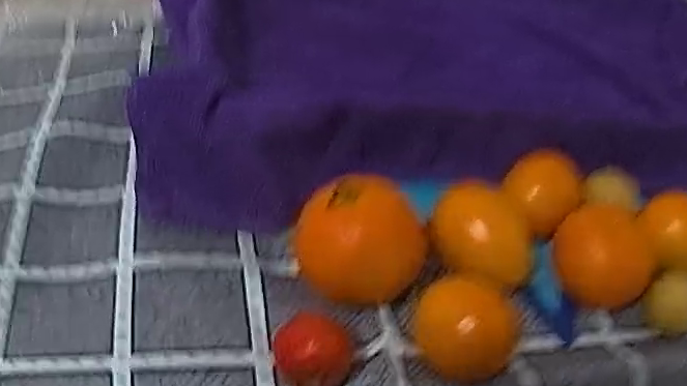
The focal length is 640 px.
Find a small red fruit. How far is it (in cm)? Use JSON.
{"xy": [308, 348], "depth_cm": 17.8}
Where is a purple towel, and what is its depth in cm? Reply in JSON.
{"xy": [319, 58], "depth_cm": 30.4}
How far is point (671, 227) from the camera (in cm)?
20.4
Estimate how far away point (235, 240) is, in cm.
22.4
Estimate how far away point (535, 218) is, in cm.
21.5
